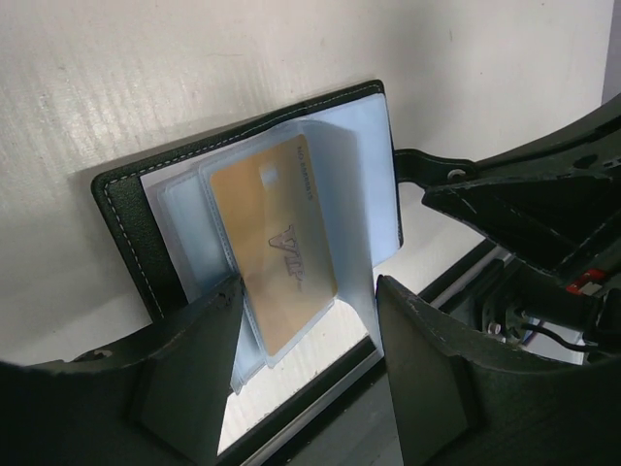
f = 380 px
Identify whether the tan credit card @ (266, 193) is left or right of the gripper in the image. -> left
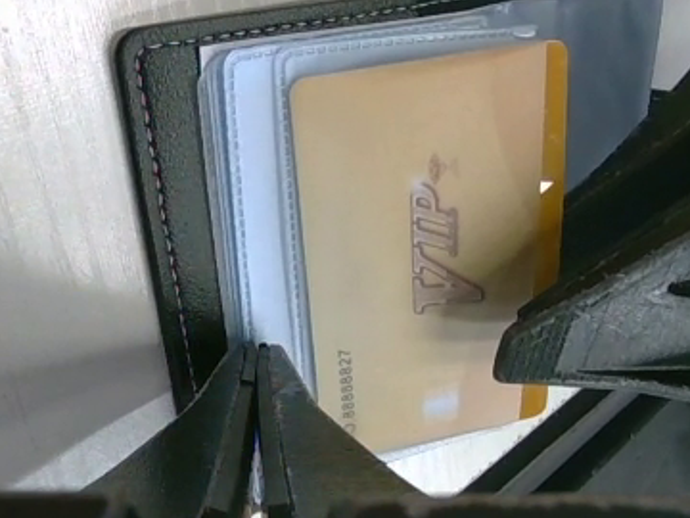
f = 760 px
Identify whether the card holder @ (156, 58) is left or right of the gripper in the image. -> left
